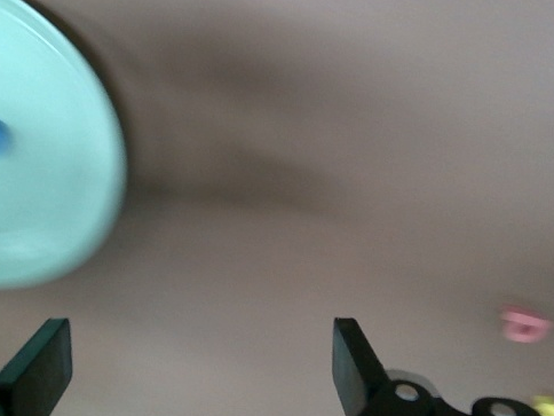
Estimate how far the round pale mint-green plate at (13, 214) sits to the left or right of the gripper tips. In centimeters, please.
Left by 13.6 cm
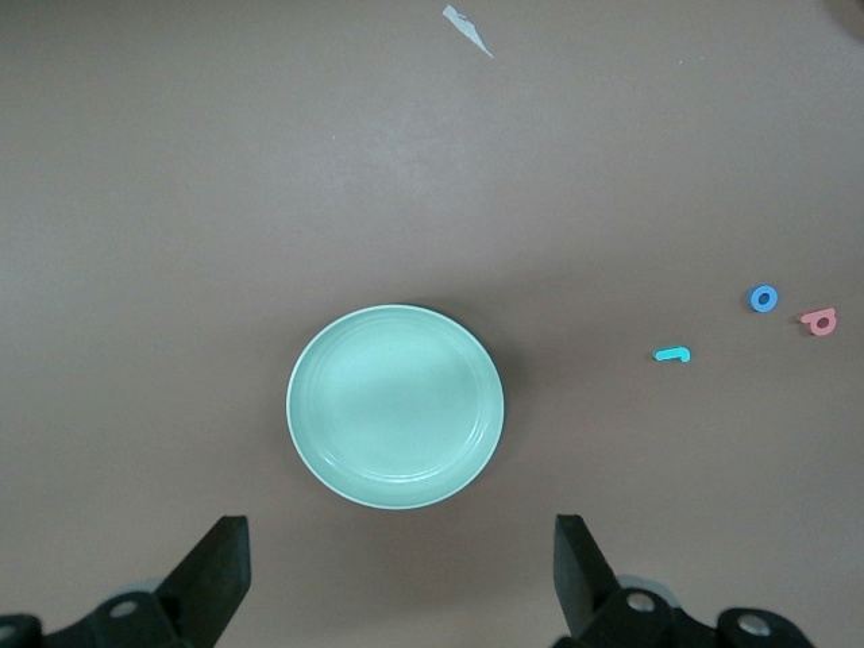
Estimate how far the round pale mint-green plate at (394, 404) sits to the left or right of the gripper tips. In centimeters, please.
Left by 3.0 cm
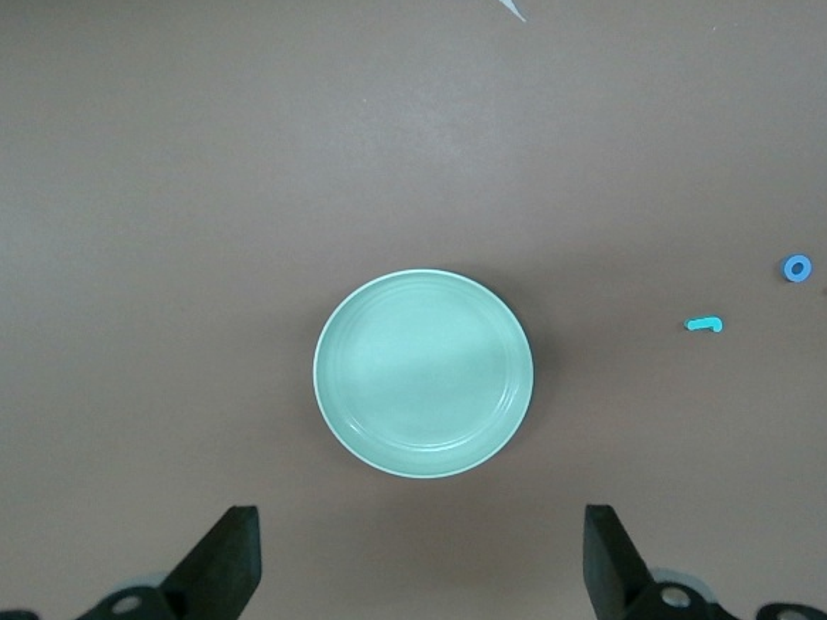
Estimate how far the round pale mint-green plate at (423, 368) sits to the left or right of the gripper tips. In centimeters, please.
Left by 2.3 cm
